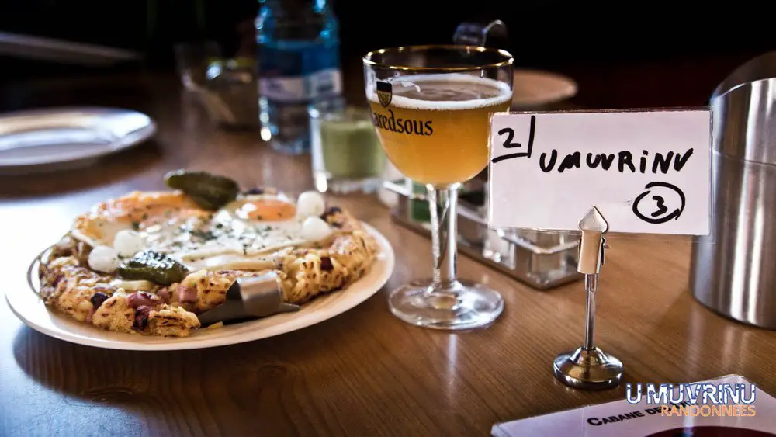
What's the camera's distance to the beer glass? Roughly is fine. 740 millimetres
Straight-line distance, the beer glass near (440,159) to the white handwritten card near (603,170)? Roughly is fine. 119 millimetres
How far back from the lens is the white handwritten card? Roughly is fine. 657 millimetres
Depth to the spot at (746,145), please. Roughly is fine. 697 millimetres
how far away is the spot at (569,324) from the spot at (746,145)
Roughly is fine. 154 millimetres
camera to the spot at (569,324) distance pls
Roughly is fine. 753 millimetres
Estimate the camera's range to the spot at (440,320). Roughly is fine. 754 millimetres
Estimate the true distance between the spot at (663,333) and the spot at (440,320). Roughly is fine. 136 millimetres
